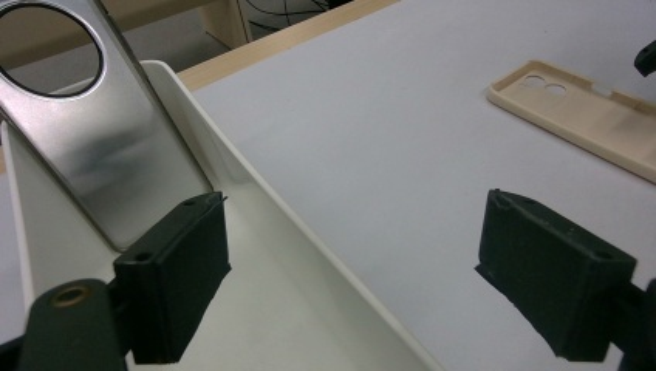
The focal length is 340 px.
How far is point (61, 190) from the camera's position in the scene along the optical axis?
0.207 metres

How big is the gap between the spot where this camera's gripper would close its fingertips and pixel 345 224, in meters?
0.128

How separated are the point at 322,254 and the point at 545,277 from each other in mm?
68

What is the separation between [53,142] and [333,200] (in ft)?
0.596

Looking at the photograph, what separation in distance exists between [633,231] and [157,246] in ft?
0.916

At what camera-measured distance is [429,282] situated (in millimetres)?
207

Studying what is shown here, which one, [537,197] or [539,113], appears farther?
[539,113]

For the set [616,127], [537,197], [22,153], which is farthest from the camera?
[616,127]

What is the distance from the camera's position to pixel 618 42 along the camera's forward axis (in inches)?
14.60

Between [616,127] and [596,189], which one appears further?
[616,127]

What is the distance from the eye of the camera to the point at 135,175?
0.229 metres

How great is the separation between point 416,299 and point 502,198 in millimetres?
128

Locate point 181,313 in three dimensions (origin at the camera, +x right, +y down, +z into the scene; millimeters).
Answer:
(-32, 28, 73)

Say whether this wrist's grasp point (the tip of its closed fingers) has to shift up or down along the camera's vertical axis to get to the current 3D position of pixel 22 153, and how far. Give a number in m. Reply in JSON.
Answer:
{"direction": "up", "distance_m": 0.025}

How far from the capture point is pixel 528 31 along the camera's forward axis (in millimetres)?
404

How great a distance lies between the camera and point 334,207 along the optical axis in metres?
0.250

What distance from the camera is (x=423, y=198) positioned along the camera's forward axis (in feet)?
0.820

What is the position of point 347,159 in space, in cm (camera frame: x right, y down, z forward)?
(1.6, -2.2, 28.3)

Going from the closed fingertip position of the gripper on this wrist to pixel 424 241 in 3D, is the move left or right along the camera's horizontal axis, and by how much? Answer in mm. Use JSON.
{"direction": "right", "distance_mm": 56}

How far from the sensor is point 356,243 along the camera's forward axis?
229 millimetres

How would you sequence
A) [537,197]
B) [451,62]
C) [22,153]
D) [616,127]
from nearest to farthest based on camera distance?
[22,153], [537,197], [616,127], [451,62]

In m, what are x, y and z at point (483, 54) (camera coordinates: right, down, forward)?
(0.176, -0.149, 0.378)

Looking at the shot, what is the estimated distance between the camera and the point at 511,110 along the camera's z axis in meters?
0.307

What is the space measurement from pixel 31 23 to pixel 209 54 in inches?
31.16

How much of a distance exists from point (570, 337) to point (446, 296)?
13.6cm

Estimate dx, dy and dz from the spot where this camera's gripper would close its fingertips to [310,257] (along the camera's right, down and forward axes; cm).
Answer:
(-1.7, 2.2, 2.5)
